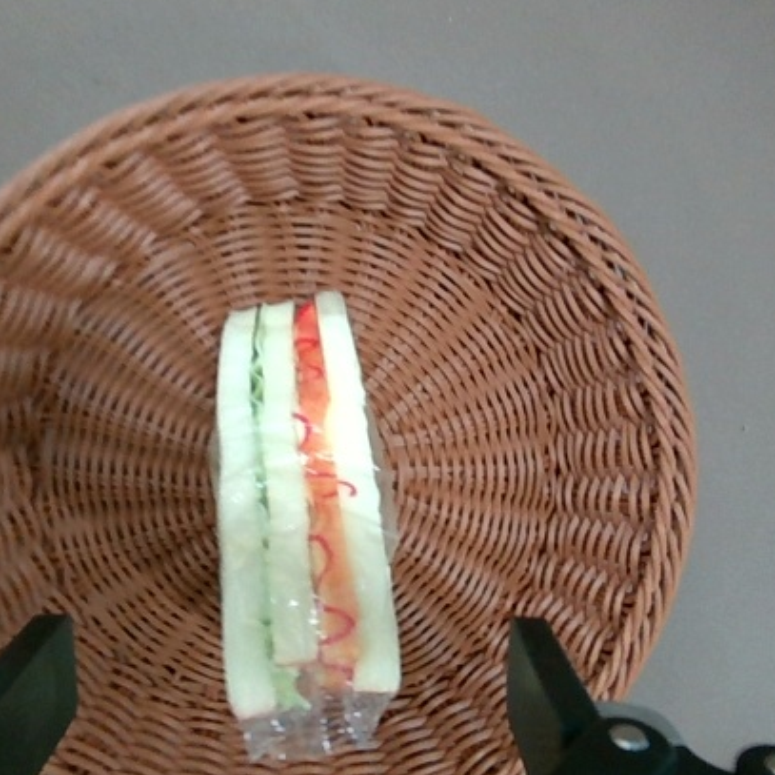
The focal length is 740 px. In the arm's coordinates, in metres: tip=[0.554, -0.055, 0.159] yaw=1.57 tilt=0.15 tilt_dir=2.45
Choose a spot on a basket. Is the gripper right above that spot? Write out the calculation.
Basket: pixel (52, 412)
Spot straight below the gripper: (292, 565)
Gap right in the picture ≈ -0.095 m
Gap up in the picture ≈ 0.038 m
Picture right, in the arm's axes = (cos(yaw), sin(yaw)) = (cos(1.57), sin(1.57)) = (0.001, 1.000)
Picture up, in the arm's axes = (-sin(yaw), cos(yaw)) = (-1.000, 0.001)
Move = gap right · picture right + gap up · picture up = -0.095 · (0.001, 1.000) + 0.038 · (-1.000, 0.001) = (-0.038, -0.095) m
Goal = tip + move = (0.554, -0.055) + (-0.038, -0.095) = (0.516, -0.150) m
Length of the move = √((-0.038)² + (-0.095)²) = 0.102 m
Lined up (within 0.02 m)? 0.102 ≥ 0.02, so no
